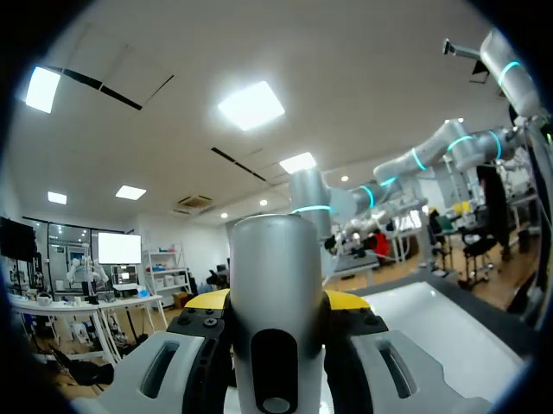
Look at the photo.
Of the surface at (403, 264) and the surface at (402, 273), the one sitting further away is the surface at (403, 264).
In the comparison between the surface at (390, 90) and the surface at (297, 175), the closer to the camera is the surface at (297, 175).
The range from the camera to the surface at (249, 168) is 10.9 feet.
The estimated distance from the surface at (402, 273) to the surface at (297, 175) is 11.3 feet.
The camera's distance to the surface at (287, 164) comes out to 11.2 feet.
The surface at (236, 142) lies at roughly 8.1 feet from the camera.
